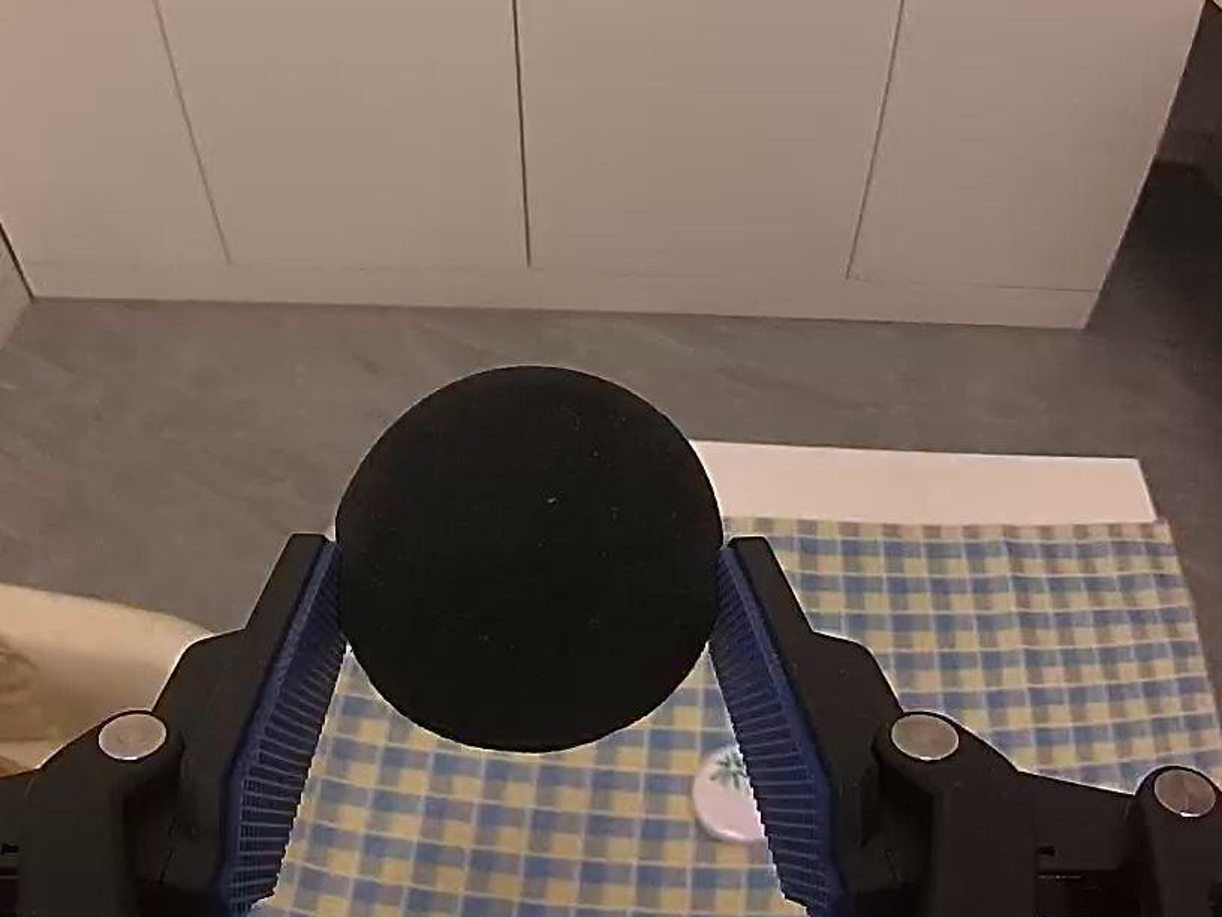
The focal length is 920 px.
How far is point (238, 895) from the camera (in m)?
0.063
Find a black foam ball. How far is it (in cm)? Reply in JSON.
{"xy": [530, 529], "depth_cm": 11.4}
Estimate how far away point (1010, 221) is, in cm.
120.2
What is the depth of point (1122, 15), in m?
0.952
